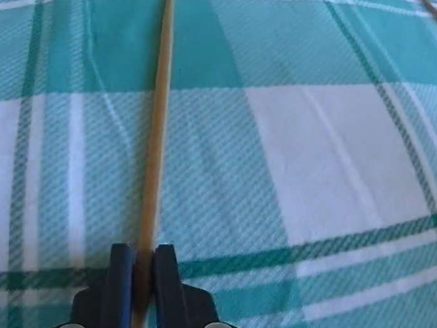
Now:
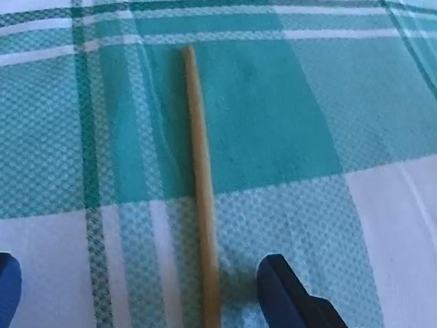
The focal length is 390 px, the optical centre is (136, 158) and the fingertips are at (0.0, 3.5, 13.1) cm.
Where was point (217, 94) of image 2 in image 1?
[141, 30]
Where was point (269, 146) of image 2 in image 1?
[177, 64]
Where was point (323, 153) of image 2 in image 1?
[226, 72]
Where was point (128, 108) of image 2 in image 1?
[65, 36]
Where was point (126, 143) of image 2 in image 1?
[60, 57]
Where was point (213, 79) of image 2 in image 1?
[140, 21]
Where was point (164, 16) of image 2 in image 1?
out of view
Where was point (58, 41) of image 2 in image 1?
out of view
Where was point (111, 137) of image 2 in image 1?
[49, 53]
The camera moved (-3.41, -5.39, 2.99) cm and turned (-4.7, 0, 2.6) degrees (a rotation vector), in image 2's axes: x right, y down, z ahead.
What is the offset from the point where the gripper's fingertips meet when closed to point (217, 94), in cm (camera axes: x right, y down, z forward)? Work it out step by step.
In image 1: (141, 30)
Lens distortion: small
Without the rotation = (141, 30) rotated by (4.7, 0, -2.6) degrees = (134, -7)
Shift in y = -7 - 94 = -101 px
Pixels from centre = -7 - 158 = -165 px
Depth = (focal length * move down - pixels from centre * move ahead) / shift = (390 * (-5.39) - (-165) * 2.99) / (-101) = (-2102.1 - (-493.35)) / (-101) = -1608.75 / (-101) = 15.9 cm
Right of the camera = (x - centre x) * depth / focal length = (217 - 136) * 15.9 / 390 = 3.3 cm
Down from the camera = (y - centre y) * depth / focal length = (94 - 158) * 15.9 / 390 = -2.6 cm
Offset = (right, down, depth) - fingertips = (3.3, -2.6, 15.9) - (0.0, 3.5, 13.1) = (3.3, -6.1, 2.8) cm
If I closed now, would that point be between the fingertips? no
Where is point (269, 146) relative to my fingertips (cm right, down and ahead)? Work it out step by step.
In image 1: (177, 64)
Lens distortion: small
Without the rotation = (177, 64) rotated by (4.7, 0, -2.6) degrees = (173, 28)
Shift in y = 28 - 146 = -118 px
Pixels from centre = 28 - 158 = -130 px
Depth = (focal length * move down - pixels from centre * move ahead) / shift = (390 * (-5.39) - (-130) * 2.99) / (-118) = (-2102.1 - (-388.7)) / (-118) = -1713.4 / (-118) = 14.5 cm
Right of the camera ~ 5.2 cm
Down from the camera ~ -0.5 cm
Offset = (right, down, depth) - fingertips = (5.2, -0.5, 14.5) - (0.0, 3.5, 13.1) = (5.2, -4.0, 1.4) cm
If I closed now, would that point be between the fingertips? no
